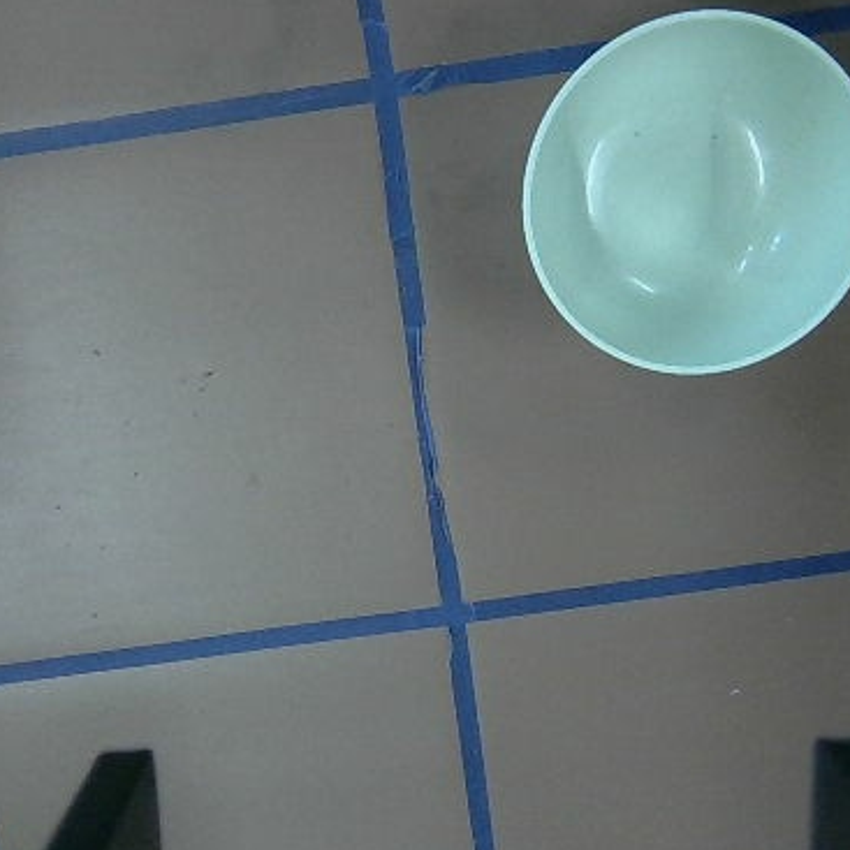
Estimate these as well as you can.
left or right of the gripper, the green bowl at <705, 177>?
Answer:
Right
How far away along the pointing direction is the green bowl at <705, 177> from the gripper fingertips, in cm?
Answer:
30.9cm
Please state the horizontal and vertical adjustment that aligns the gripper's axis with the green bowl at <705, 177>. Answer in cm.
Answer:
11.6cm to the right; 11.0cm up
